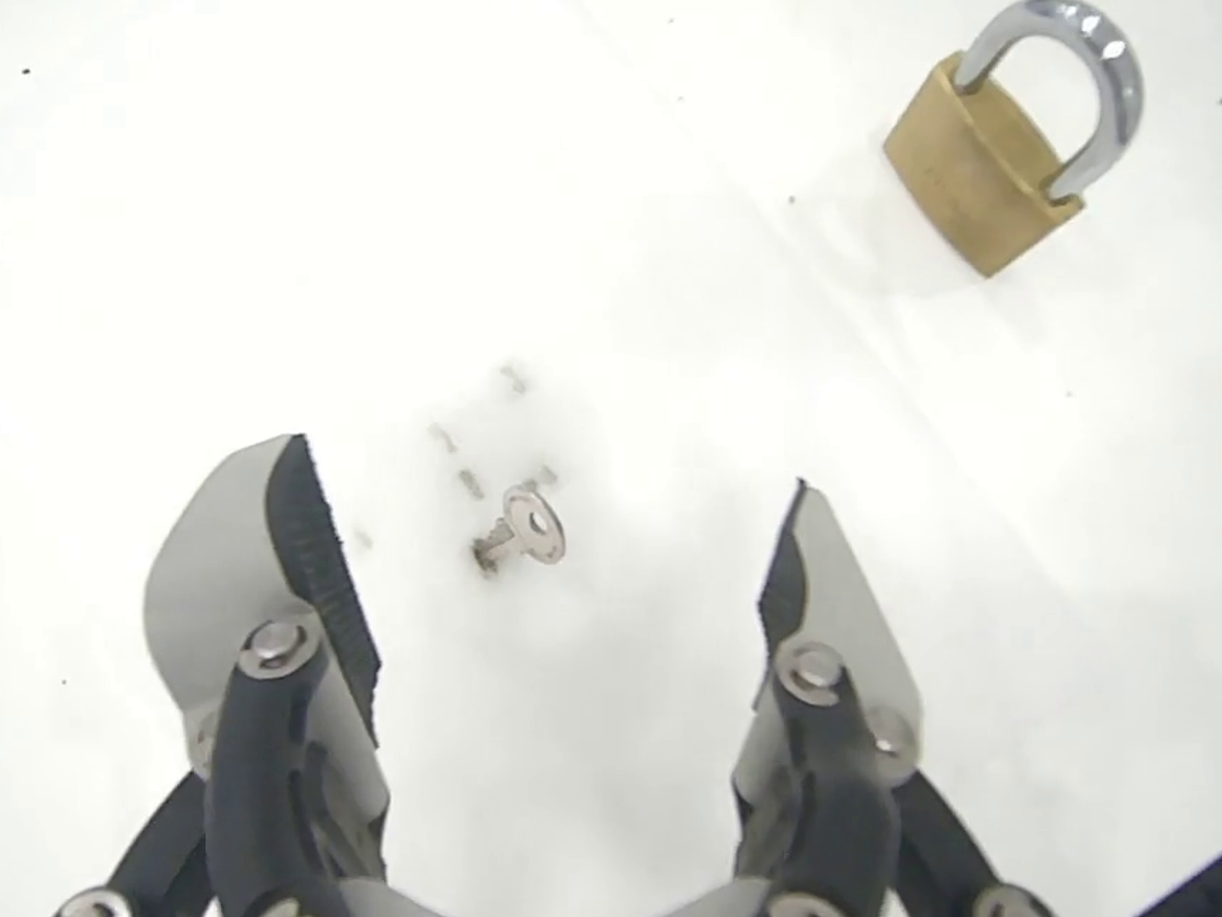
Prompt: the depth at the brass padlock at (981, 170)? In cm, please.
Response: 14.9 cm.

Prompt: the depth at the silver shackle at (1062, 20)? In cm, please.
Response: 11.3 cm.

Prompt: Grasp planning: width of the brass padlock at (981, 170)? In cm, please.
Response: 3.9 cm.

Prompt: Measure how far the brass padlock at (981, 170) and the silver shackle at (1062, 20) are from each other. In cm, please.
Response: 3.8 cm.

